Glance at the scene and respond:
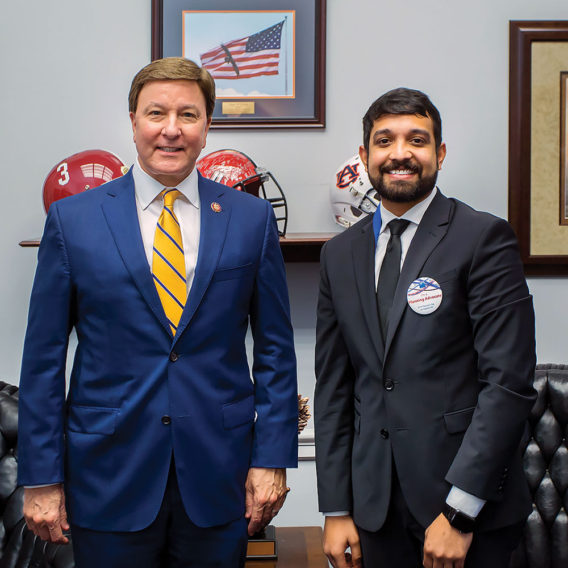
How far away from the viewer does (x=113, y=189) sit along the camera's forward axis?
1411 millimetres

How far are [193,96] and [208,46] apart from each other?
4.11 feet

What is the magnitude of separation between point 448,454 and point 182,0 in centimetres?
203

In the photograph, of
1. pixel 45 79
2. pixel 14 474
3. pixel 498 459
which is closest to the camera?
pixel 498 459

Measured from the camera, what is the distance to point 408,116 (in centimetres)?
142

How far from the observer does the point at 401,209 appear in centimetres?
146

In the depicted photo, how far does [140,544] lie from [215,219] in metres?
0.70

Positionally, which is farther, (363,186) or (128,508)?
(363,186)

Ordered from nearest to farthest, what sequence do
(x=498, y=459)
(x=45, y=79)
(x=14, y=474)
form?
(x=498, y=459) < (x=14, y=474) < (x=45, y=79)

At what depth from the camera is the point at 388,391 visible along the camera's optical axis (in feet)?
4.44

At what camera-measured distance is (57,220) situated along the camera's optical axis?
135cm

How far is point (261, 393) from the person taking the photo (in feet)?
4.65

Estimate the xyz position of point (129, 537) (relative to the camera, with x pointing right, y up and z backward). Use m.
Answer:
(-0.31, -0.52, -1.30)

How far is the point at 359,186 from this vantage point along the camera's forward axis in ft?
7.59

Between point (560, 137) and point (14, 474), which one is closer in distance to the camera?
point (14, 474)

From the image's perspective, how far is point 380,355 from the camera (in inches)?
53.7

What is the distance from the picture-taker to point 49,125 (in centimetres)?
253

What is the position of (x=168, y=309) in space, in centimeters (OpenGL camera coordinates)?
(-24, -5, -132)

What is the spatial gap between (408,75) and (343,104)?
282 millimetres

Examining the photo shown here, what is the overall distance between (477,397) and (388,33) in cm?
173

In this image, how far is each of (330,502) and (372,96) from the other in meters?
1.68

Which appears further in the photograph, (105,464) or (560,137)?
(560,137)

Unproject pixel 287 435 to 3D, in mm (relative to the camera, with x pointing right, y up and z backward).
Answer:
(8, -332, -1396)
